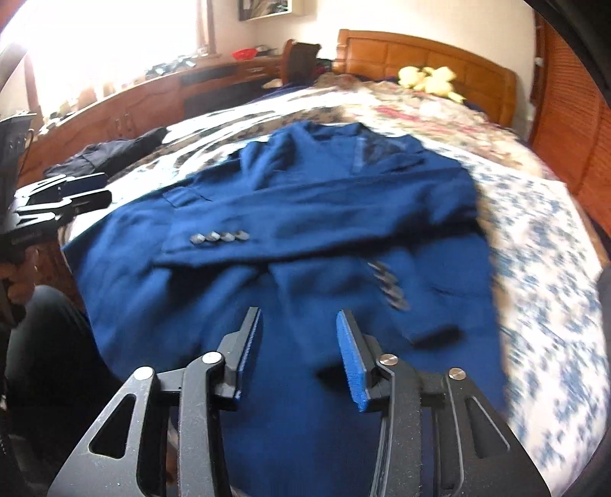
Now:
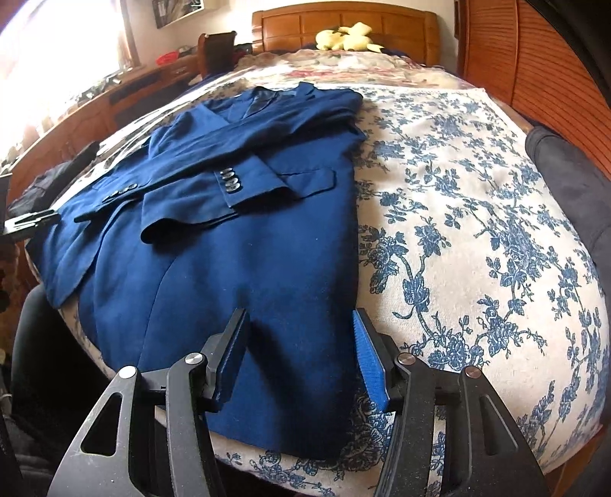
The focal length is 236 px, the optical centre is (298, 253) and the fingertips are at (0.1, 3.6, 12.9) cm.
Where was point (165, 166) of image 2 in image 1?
[288, 222]
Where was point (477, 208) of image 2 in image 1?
[558, 348]
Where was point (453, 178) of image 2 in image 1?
[547, 310]
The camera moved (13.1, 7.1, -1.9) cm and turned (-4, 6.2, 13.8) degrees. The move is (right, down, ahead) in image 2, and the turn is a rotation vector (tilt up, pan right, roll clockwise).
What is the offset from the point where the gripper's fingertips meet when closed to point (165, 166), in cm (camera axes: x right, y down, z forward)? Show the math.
Same point in image 1: (288, 222)
Lens distortion: too large to triangulate
Depth by eye ≈ 26.1 cm
Right of the camera ≈ -17.7 cm
Down from the camera ≈ -11.5 cm
Offset = (right, down, depth) - fingertips = (-17.7, -11.5, 26.1) - (0.1, 3.6, 12.9) = (-17.8, -15.1, 13.2) cm
Between the fingers? no
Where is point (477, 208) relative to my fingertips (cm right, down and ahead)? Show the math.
Same point in image 1: (558, 348)
Lens distortion: too large to triangulate
Depth by eye ≈ 17.9 cm
Right of the camera ≈ 17.5 cm
Down from the camera ≈ -4.4 cm
Offset = (right, down, depth) - fingertips = (17.5, -4.4, 17.9) - (0.1, 3.6, 12.9) = (17.4, -8.0, 5.0) cm
Between the fingers? no
